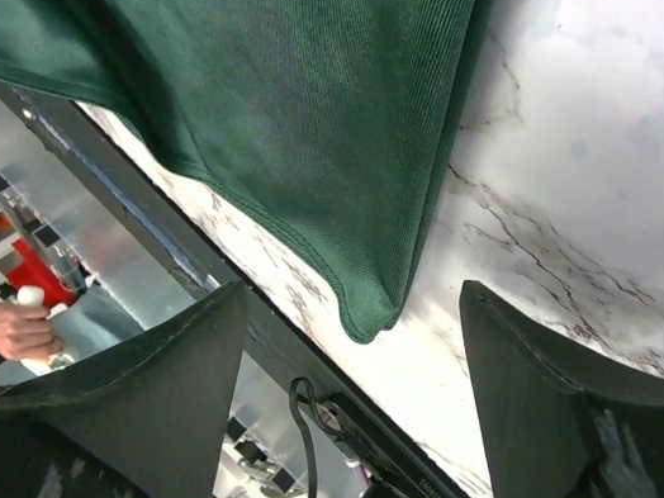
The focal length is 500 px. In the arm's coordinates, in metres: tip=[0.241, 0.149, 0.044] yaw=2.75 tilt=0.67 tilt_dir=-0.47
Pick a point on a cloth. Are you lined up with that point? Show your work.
Cloth: at (285, 60)
Where the gripper would land, going straight down: (396, 247)
Offset right in the image ≈ -0.044 m
Offset up in the image ≈ 0.050 m
Image right, in the arm's axes = (cos(yaw), sin(yaw)) = (cos(2.75), sin(2.75)) = (-0.924, 0.382)
Image up, in the arm's axes = (-sin(yaw), cos(yaw)) = (-0.382, -0.924)
Move = offset right × image right + offset up × image up = -0.044 × (-0.924, 0.382) + 0.050 × (-0.382, -0.924) = (0.022, -0.063) m
Goal = tip + move = (0.241, 0.149) + (0.022, -0.063) = (0.263, 0.086) m
Length of the move = √(0.022² + (-0.063)²) = 0.067 m
Lined up (within 0.02 m)? 0.067 ≥ 0.02, so no
